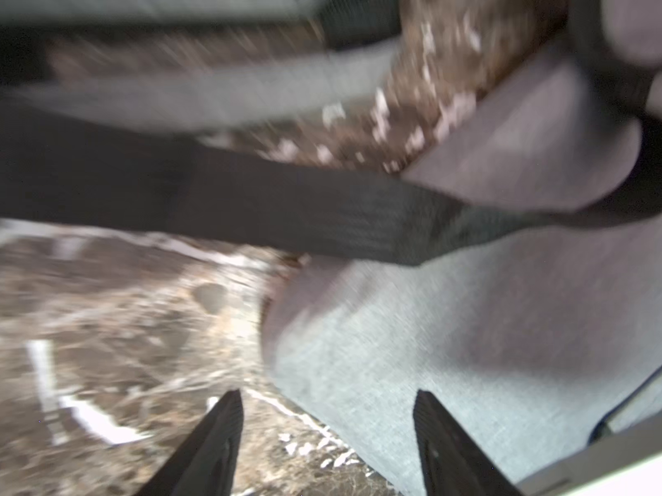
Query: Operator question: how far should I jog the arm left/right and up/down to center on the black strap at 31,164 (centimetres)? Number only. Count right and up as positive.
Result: [-9.5, +7.0]
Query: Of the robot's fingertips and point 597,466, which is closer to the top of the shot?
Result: The robot's fingertips
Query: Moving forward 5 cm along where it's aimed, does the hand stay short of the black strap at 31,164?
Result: No
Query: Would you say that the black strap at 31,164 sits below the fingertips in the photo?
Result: No
